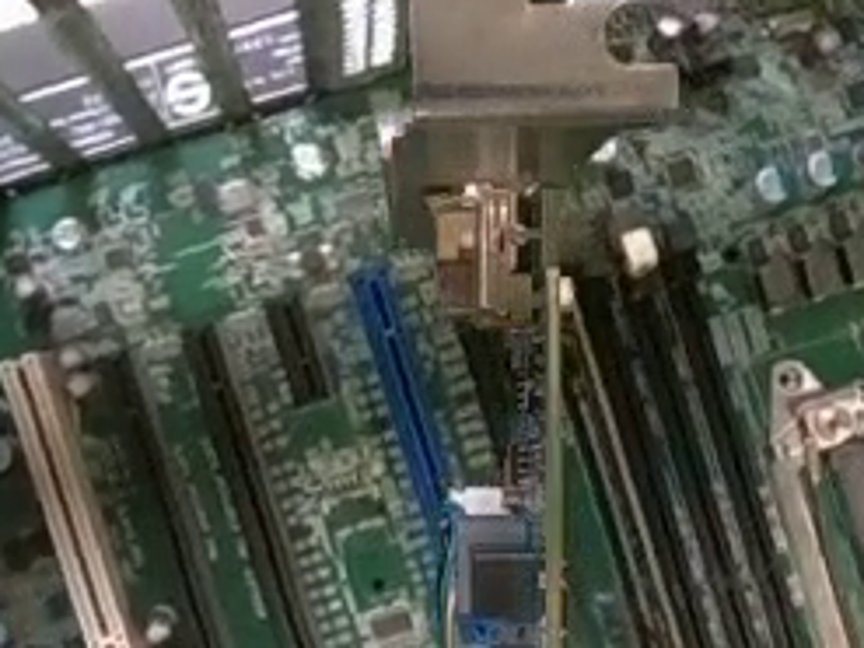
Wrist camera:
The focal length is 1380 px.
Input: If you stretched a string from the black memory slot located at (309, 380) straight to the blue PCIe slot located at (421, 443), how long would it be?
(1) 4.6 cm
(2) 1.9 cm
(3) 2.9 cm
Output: 3
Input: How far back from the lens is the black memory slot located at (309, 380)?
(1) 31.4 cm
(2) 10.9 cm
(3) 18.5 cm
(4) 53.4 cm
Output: 1
